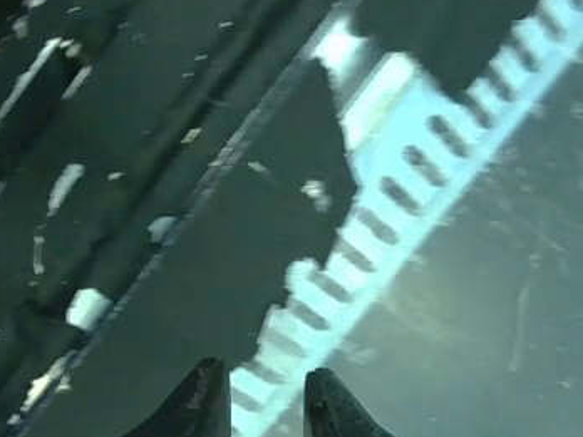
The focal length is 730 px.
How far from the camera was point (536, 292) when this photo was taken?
0.825 feet

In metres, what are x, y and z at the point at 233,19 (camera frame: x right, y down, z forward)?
(-0.014, -0.048, 0.182)

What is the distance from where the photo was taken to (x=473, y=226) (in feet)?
0.76

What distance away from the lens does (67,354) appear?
0.19m

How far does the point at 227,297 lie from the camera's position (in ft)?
0.67

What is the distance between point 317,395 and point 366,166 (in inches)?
4.04

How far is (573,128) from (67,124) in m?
0.15

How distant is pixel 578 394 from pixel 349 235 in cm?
12.9

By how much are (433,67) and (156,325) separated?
4.13 inches

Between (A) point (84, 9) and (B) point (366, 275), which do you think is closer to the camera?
(A) point (84, 9)

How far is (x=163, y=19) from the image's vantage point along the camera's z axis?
17.5 centimetres

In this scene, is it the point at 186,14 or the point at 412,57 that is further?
the point at 412,57

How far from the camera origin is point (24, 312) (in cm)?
18.3

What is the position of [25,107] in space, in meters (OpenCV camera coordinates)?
(-0.062, -0.025, 0.169)

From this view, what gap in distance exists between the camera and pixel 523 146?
9.01 inches

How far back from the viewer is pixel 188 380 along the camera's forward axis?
0.13 metres

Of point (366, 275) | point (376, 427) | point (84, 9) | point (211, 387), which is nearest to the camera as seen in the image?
point (376, 427)

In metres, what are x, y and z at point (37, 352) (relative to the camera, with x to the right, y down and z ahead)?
(-0.067, 0.036, 0.188)

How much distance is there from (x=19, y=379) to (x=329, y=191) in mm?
99

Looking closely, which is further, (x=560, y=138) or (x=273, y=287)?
(x=560, y=138)

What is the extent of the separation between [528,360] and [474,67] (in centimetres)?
11.1

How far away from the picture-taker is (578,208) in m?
0.25

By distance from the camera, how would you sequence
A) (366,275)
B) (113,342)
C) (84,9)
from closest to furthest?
(84,9), (113,342), (366,275)
